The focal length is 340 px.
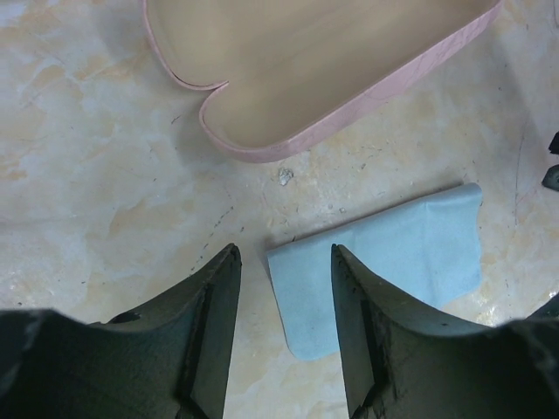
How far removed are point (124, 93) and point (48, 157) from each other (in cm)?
4.4

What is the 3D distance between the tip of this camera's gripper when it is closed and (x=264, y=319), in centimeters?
5.2

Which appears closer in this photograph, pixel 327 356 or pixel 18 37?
pixel 18 37

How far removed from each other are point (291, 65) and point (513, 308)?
0.727ft

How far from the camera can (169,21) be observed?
16.2cm

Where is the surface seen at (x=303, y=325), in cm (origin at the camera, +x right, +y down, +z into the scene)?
(1.1, 6.4, 18.8)

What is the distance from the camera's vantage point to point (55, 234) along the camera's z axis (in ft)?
0.494

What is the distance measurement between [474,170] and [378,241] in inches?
3.41

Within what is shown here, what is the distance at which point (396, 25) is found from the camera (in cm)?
20.1

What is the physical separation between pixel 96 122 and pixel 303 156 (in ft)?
0.333

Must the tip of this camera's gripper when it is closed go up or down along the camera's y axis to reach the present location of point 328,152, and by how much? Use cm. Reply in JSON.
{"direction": "up", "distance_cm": 5.1}

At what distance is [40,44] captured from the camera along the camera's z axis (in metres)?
0.147

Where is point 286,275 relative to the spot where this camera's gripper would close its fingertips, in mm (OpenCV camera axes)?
(0, 16, 34)

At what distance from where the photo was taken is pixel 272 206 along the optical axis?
0.594ft

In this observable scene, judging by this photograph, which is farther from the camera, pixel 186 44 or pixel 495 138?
pixel 495 138

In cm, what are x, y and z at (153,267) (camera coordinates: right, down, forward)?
(-6.3, 2.8, 16.4)

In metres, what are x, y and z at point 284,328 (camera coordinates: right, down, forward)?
(0.000, 0.064, 0.185)

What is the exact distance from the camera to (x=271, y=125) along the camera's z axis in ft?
0.588

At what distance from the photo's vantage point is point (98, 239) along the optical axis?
0.156 m

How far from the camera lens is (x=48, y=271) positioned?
5.91 inches

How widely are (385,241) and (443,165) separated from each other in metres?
0.064

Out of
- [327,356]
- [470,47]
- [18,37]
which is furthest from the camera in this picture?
[470,47]

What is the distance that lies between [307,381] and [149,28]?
18.7cm

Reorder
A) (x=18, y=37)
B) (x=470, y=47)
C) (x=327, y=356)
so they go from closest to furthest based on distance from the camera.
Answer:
(x=18, y=37)
(x=327, y=356)
(x=470, y=47)

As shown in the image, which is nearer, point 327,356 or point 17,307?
point 17,307

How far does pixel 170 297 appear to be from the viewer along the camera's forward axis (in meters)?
0.090

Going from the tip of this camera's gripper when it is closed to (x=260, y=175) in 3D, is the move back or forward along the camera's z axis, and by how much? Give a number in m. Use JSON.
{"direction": "forward", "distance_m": 0.029}
